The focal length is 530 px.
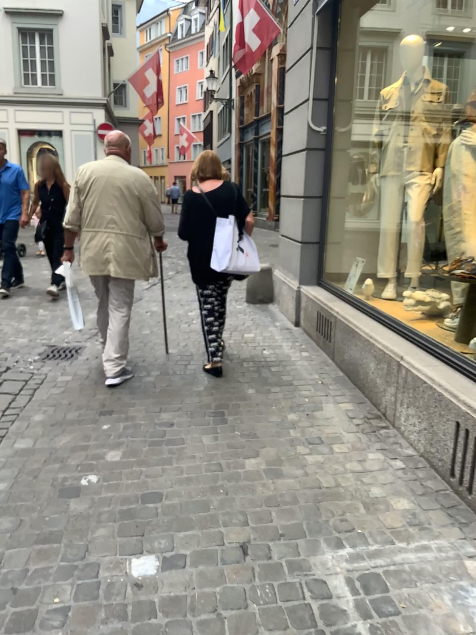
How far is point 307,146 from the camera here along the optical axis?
4762 mm

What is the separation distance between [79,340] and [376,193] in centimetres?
294

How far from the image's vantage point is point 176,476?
244 centimetres

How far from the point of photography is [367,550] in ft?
6.35

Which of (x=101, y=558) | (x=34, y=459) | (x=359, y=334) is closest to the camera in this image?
(x=101, y=558)

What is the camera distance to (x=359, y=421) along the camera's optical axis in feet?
9.75

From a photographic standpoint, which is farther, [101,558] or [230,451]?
[230,451]

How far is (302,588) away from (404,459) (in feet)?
3.31

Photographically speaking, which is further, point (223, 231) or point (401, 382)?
point (223, 231)

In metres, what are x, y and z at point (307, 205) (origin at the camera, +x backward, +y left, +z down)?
(-4.88, -0.65, -0.96)

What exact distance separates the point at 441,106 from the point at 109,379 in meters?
2.95

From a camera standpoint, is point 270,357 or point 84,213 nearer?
point 84,213

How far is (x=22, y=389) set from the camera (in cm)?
354

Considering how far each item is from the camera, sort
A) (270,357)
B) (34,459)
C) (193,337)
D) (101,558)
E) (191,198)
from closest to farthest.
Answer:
(101,558), (34,459), (191,198), (270,357), (193,337)

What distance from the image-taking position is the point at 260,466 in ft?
8.26

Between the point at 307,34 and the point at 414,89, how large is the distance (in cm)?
139

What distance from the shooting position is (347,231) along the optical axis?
4.79 m

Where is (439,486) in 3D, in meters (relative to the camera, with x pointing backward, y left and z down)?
(-2.34, -0.89, 0.77)

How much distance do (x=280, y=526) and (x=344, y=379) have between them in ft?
5.47

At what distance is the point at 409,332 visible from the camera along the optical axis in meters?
3.19

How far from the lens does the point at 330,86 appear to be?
4516mm

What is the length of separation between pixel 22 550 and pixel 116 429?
3.22 ft

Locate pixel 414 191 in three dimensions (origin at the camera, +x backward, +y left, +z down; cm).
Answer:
(-378, -126, -85)
